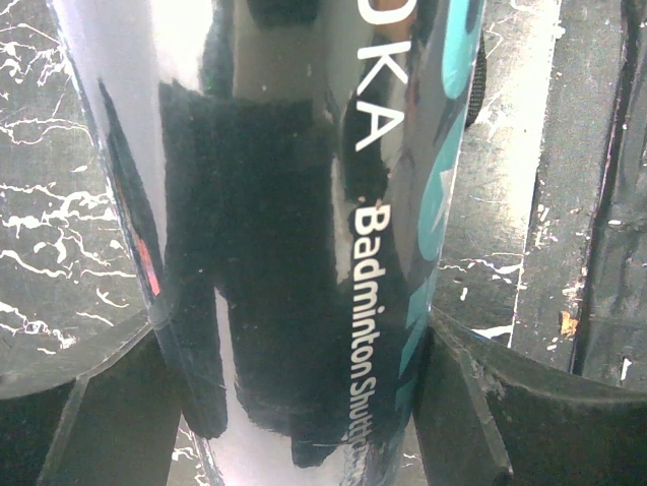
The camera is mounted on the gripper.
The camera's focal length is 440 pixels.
the spot at (x=564, y=56) z distance from camera	9.1 inches.
the spot at (x=325, y=320) observed depth	3.0 inches.
the spot at (x=451, y=282)/the spot at (x=293, y=371) farther from lens	The spot at (x=451, y=282).
the spot at (x=594, y=143) z distance from camera	9.2 inches.
viewer distance to the spot at (x=295, y=356)	3.1 inches.
the spot at (x=454, y=295) distance to camera	9.8 inches.
